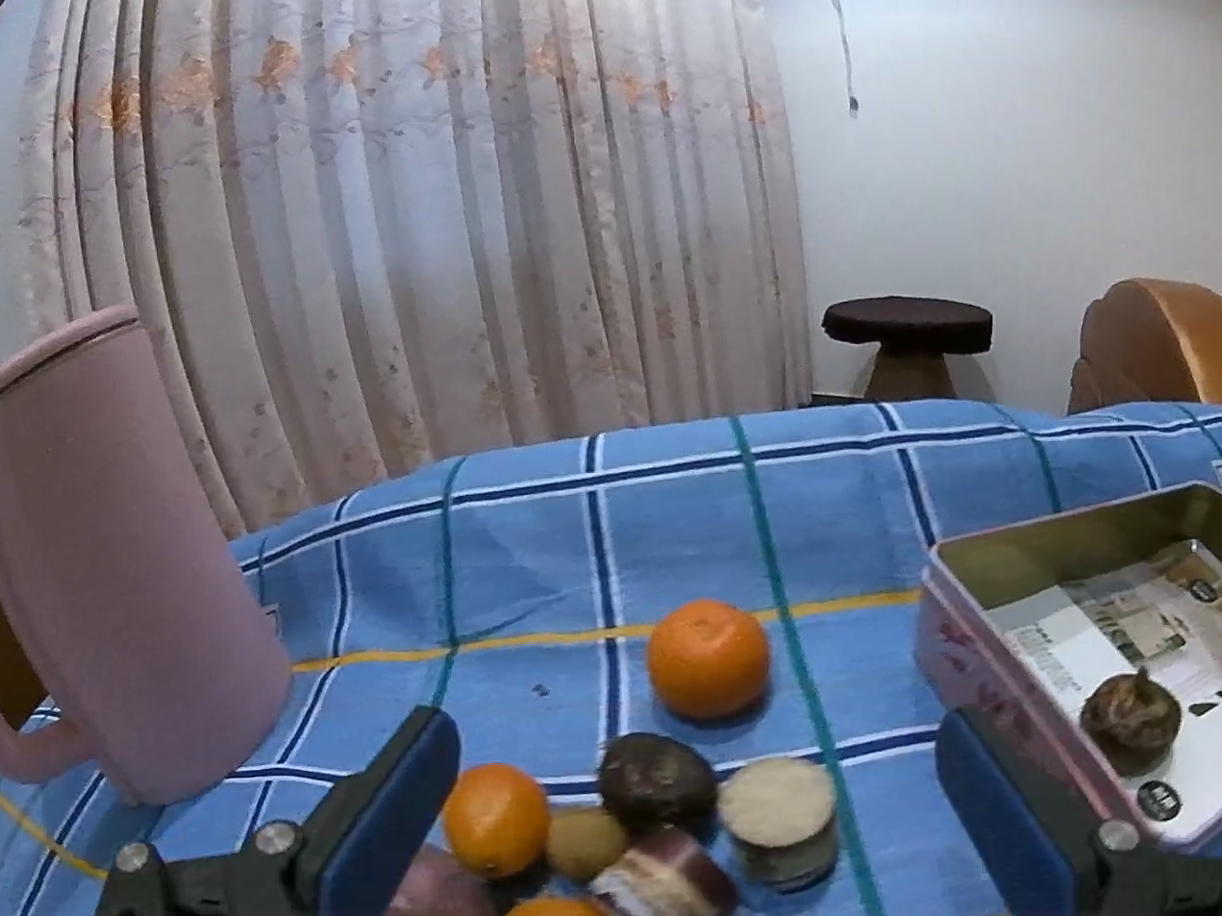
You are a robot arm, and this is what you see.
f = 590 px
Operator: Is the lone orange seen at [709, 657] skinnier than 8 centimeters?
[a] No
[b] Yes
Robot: [b] Yes
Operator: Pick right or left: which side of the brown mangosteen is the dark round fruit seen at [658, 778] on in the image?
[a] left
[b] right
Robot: [a] left
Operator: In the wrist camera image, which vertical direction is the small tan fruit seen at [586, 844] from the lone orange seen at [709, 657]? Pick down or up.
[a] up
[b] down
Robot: [b] down
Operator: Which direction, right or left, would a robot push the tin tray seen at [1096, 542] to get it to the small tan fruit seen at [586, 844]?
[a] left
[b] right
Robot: [a] left
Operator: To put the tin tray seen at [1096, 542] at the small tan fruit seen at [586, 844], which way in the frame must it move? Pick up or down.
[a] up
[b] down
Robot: [b] down
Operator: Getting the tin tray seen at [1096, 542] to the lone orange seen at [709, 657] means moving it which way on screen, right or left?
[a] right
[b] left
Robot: [b] left
